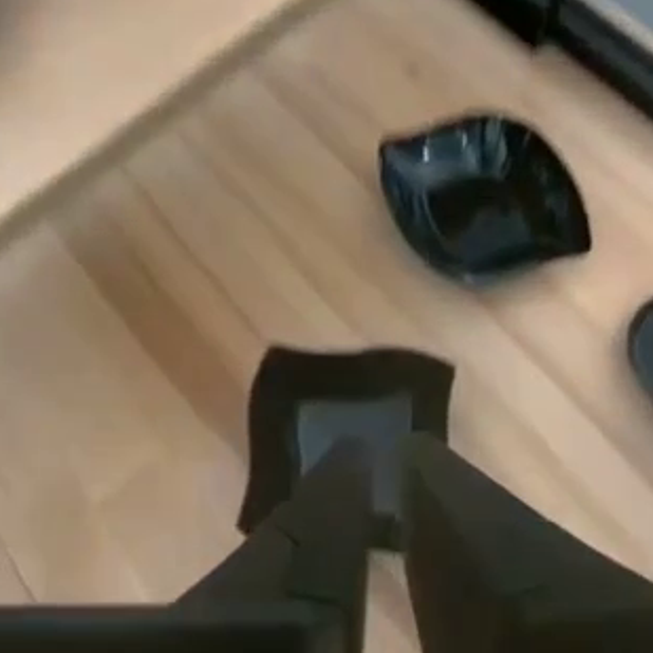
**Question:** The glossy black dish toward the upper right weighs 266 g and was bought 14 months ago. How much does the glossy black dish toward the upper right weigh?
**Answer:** 266 g

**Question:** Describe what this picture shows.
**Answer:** A dark gripper reaches over a light wooden surface with black, wavy-edged dishes on it, and other dark objects are partly visible at the edges.

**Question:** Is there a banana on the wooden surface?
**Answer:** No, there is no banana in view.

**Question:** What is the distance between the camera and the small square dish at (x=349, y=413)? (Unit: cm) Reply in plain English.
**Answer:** Around 31.7 cm.

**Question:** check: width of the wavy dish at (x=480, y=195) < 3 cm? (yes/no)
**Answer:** no

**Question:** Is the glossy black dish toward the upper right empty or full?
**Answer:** It looks empty.

